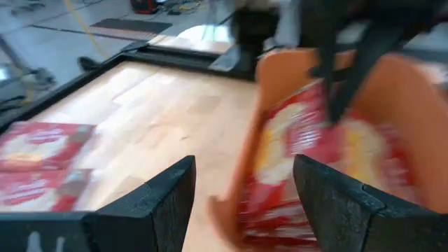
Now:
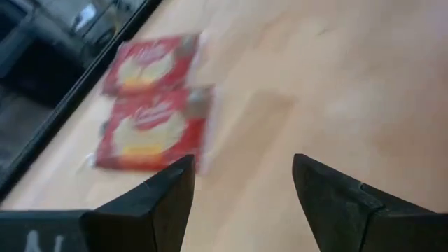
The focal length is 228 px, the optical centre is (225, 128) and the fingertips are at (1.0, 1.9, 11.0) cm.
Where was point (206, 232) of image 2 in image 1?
out of view
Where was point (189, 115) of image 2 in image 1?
[63, 193]
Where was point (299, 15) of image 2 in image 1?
[174, 123]
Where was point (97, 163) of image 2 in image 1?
out of view
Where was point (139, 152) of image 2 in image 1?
out of view
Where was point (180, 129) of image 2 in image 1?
[50, 205]
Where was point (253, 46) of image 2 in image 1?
[135, 141]
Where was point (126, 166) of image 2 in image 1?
out of view
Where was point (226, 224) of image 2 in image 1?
out of view
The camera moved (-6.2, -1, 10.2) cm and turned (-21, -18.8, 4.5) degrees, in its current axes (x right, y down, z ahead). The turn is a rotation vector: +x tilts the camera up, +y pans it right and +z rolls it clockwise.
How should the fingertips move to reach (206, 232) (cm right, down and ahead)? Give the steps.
In image 1: out of view, so can't triangulate
Depth by eye ≈ 21.1 cm
Right of the camera = (x - centre x) * depth / focal length = (206 - 225) * 21.1 / 228 = -1.8 cm
Down from the camera = (y - centre y) * depth / focal length = (232 - 128) * 21.1 / 228 = 9.6 cm
From the fingertips = (right, down, depth) - fingertips = (-1.8, 9.6, 21.1) - (1.0, 1.9, 11.0) = (-2.8, 7.7, 10.1) cm
Between the fingers? no
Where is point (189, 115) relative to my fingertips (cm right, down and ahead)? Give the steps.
In image 1: (63, 193)
Lens distortion: small, but the point shifts too little to triangulate reliably
Depth by eye ≈ 26.2 cm
Right of the camera = (x - centre x) * depth / focal length = (189 - 225) * 26.2 / 228 = -4.1 cm
Down from the camera = (y - centre y) * depth / focal length = (115 - 128) * 26.2 / 228 = -1.5 cm
From the fingertips = (right, down, depth) - fingertips = (-4.1, -1.5, 26.2) - (1.0, 1.9, 11.0) = (-5.1, -3.4, 15.2) cm
Between the fingers? no
